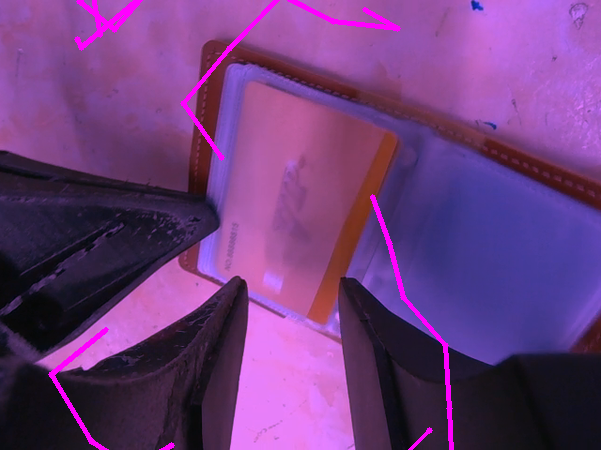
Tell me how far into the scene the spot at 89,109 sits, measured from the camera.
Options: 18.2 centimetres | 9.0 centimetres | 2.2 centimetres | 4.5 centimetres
18.2 centimetres
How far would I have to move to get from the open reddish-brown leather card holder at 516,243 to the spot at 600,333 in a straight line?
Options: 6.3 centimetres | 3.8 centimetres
3.8 centimetres
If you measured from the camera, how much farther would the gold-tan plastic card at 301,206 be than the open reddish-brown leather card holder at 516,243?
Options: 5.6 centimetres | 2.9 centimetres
2.9 centimetres
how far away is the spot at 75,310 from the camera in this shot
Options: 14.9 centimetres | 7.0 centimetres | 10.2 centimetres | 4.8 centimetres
14.9 centimetres
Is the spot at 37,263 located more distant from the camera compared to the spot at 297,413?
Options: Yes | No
No
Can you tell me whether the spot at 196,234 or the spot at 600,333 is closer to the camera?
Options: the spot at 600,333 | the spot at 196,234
the spot at 600,333
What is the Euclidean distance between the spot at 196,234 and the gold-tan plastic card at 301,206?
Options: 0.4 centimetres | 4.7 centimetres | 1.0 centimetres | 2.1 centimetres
4.7 centimetres
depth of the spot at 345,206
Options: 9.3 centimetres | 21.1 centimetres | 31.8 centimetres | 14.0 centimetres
14.0 centimetres
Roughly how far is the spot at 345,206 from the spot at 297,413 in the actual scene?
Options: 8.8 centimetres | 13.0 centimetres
13.0 centimetres
